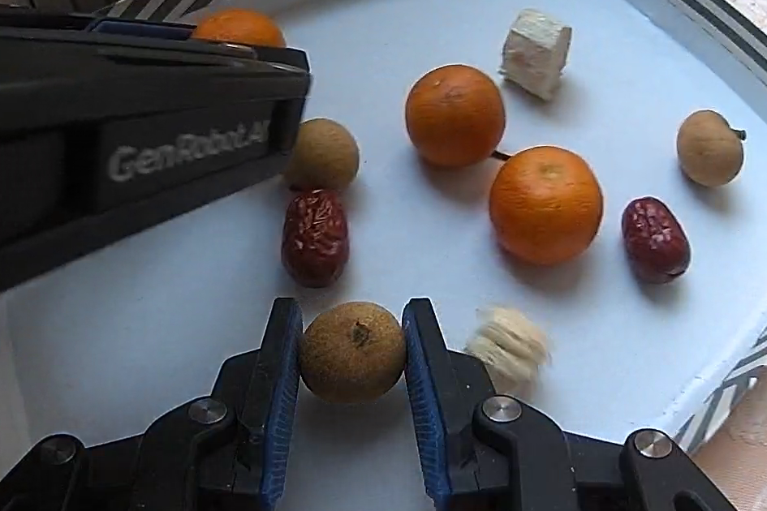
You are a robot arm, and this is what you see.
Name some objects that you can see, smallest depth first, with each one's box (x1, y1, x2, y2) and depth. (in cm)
1. beige dried food piece: [299, 302, 405, 404]; 10.3 cm
2. beige dried food piece: [464, 307, 549, 395]; 11.0 cm
3. dried red date: [622, 197, 692, 284]; 12.3 cm
4. white cube: [501, 9, 572, 100]; 16.2 cm

